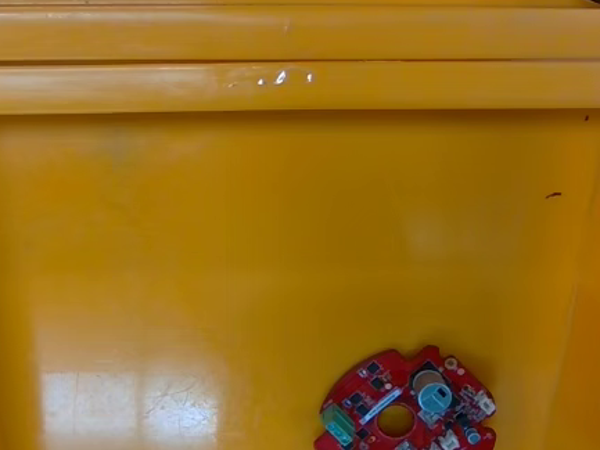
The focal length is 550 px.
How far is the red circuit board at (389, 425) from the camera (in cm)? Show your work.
Physical size ≈ 8.9 cm
Opposite edges: (320, 433), (492, 415)
Apparent size = √((492 - 320)² + (433 - 415)²) = 173 px
Depth = focal length × physical size / apparent size = 550 × 8.9 / 173 = 28.3 cm
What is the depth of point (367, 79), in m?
0.175
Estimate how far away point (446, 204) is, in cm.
25.5
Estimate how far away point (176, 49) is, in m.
0.171
